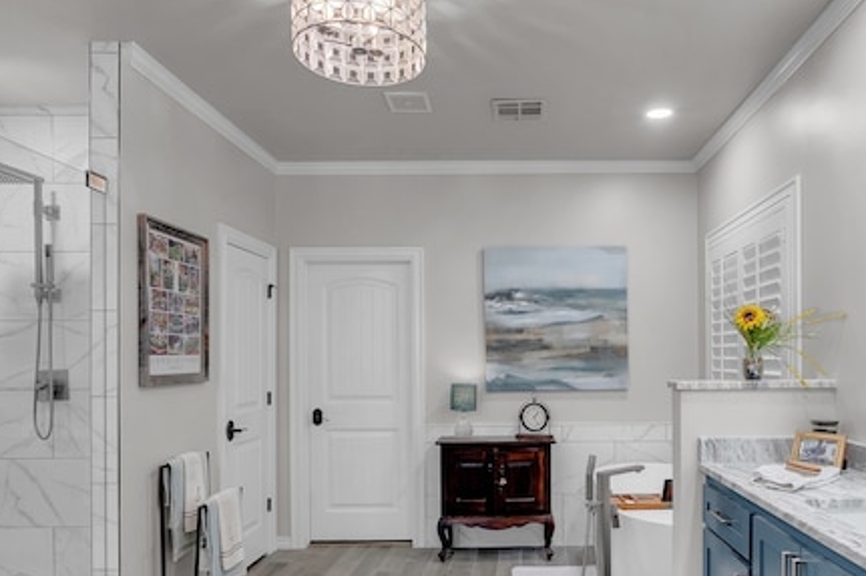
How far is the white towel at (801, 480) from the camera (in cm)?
203.7
